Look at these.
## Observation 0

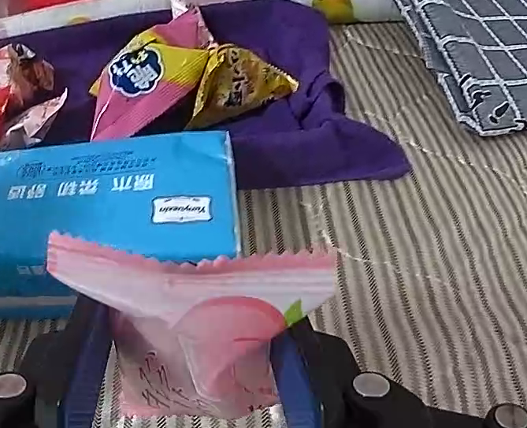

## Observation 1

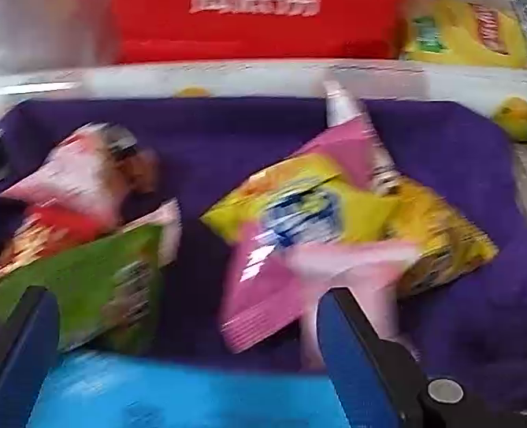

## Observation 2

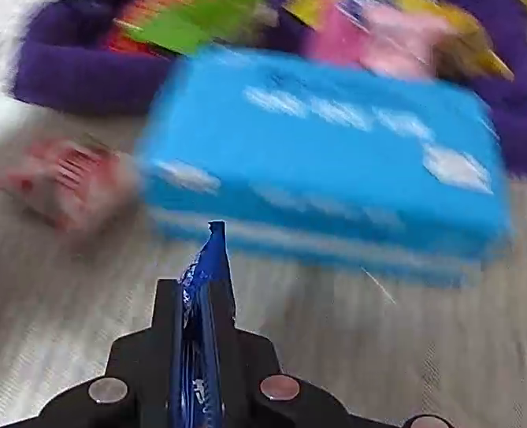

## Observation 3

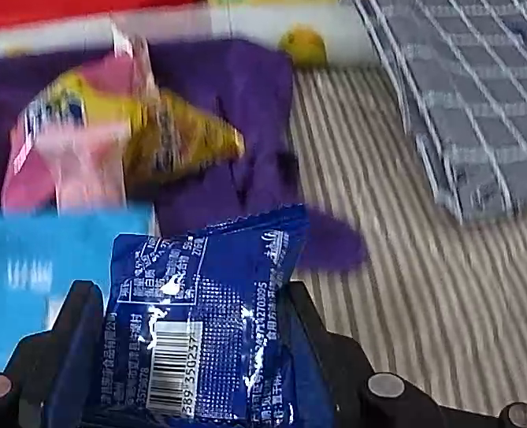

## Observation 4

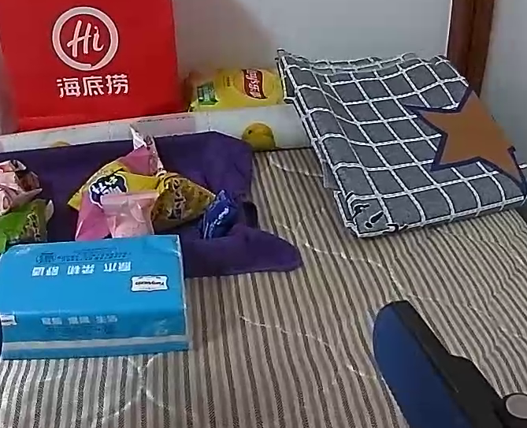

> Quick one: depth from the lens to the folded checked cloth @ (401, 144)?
22 inches
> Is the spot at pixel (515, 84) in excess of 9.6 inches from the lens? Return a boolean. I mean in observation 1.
true
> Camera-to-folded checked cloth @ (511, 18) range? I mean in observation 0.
16 inches
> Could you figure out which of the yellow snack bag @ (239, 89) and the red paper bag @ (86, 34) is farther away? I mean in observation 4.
the yellow snack bag
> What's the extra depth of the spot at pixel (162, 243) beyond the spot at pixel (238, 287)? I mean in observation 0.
5 inches
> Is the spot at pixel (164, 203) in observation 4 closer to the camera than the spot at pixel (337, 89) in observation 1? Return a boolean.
false
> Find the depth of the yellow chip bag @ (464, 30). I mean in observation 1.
15 inches
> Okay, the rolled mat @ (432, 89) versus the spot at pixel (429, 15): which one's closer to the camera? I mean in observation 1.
the rolled mat @ (432, 89)
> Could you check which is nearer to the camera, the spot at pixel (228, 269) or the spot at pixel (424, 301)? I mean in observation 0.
the spot at pixel (228, 269)
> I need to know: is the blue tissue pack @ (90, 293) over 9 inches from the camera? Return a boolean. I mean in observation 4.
true
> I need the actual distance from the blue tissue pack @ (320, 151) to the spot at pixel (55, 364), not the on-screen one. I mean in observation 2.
6 inches
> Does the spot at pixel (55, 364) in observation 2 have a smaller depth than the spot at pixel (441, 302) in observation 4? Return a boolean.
true
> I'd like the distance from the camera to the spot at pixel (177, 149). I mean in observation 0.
10 inches
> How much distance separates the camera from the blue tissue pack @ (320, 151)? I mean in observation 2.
8 inches
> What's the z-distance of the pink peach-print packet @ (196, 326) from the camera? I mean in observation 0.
4 inches
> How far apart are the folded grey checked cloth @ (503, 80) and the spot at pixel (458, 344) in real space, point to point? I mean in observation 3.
9 inches
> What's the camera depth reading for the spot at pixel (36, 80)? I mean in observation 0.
15 inches
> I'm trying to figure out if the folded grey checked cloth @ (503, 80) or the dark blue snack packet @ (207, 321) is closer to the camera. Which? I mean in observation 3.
the dark blue snack packet
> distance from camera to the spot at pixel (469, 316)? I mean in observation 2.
9 inches
